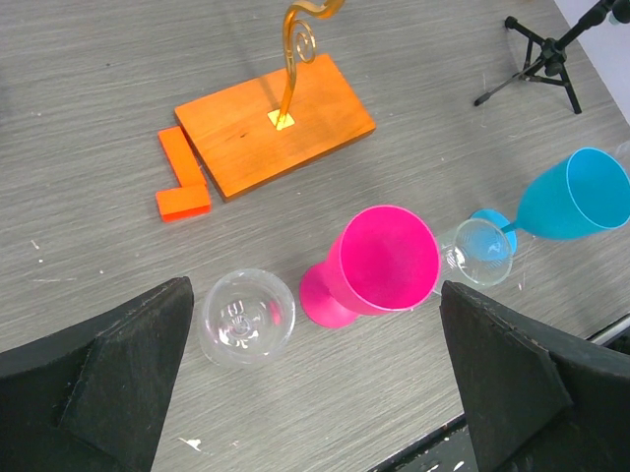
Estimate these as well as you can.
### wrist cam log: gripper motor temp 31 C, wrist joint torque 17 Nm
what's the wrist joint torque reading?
Wrist joint torque is 17 Nm.

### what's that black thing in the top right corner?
It's a small black tripod-style stand with splayed legs.

### Quick one: the pink cup at pixel (383, 261) or the spot at (140, 393), which is farther out from the camera? Answer in a sentence.
The pink cup at pixel (383, 261) lies farther out.

### How far away from the viewer does the spot at (75, 104) sit? Tell me briefly.
Looks like 46.7 cm.

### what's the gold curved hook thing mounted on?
an orange wooden board

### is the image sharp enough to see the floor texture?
Yes, it's in decent focus and the wood grain on the grey surface is visible.

### Please verify whether the lens is less than 20 cm from the spot at (287, 50). (yes/no)
No.

